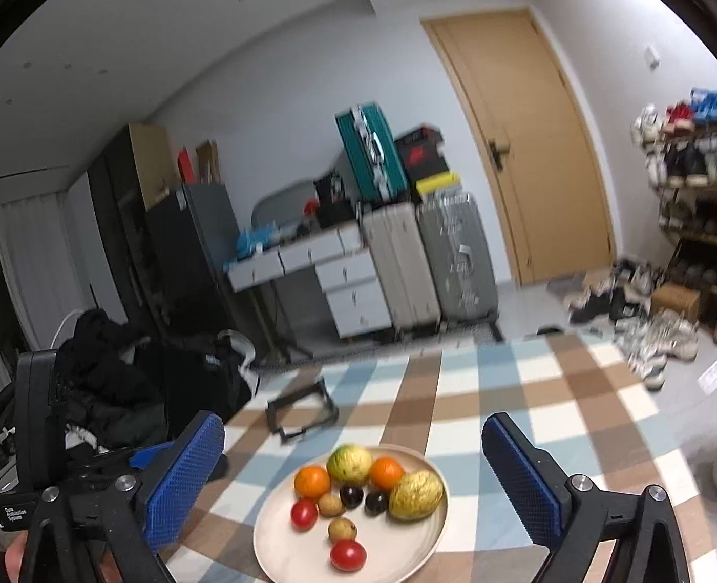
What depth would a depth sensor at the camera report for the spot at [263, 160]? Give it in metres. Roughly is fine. Approximately 2.4m.
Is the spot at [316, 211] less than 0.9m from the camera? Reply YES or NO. NO.
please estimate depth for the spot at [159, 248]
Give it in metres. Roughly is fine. Approximately 2.2m.
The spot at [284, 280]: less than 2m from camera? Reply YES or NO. NO.
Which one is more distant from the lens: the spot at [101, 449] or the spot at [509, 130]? The spot at [509, 130].
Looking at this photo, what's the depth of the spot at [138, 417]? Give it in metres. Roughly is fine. Approximately 0.6m.
